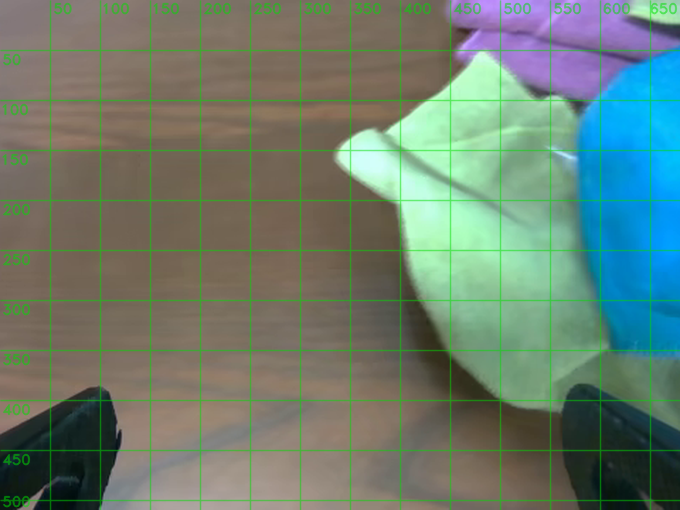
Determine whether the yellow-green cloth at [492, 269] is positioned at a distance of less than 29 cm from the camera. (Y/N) Y
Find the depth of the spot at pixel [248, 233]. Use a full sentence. The camera sees the spot at pixel [248, 233] at a depth of 28.3 cm.
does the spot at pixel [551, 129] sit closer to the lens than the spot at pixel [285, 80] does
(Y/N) Y
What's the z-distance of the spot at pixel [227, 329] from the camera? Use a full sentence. The camera is separated from the spot at pixel [227, 329] by 25.9 cm.
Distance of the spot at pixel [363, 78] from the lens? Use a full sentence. The camera is separated from the spot at pixel [363, 78] by 32.3 cm.
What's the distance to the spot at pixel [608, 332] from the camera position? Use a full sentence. From the look of it, the spot at pixel [608, 332] is 18.9 cm from the camera.
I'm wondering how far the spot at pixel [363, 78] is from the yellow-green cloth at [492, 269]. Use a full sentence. The direct distance between the yellow-green cloth at [492, 269] and the spot at pixel [363, 78] works out to 18.6 cm.
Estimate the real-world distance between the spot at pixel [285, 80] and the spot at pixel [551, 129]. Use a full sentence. The distance from the spot at pixel [285, 80] to the spot at pixel [551, 129] is 18.2 cm.
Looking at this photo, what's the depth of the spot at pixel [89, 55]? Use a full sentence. The spot at pixel [89, 55] is at a depth of 36.3 cm.
